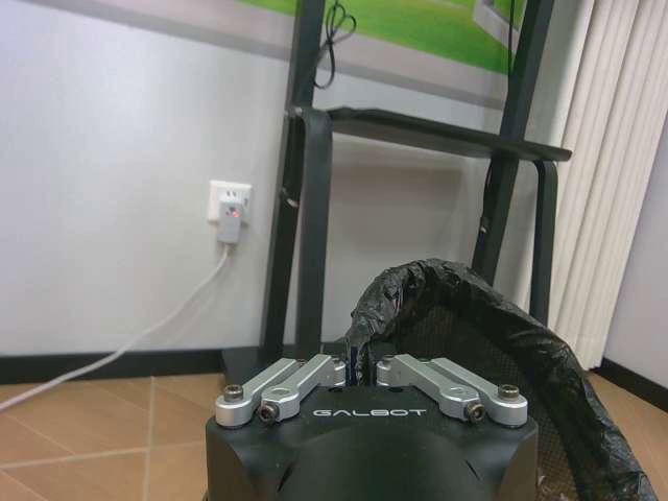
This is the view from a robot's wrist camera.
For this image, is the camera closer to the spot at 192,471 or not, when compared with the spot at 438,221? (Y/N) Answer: Y
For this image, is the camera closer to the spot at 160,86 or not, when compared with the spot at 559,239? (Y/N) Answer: Y
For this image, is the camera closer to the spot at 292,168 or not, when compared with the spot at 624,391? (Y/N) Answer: Y
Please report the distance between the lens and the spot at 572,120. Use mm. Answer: ~953 mm
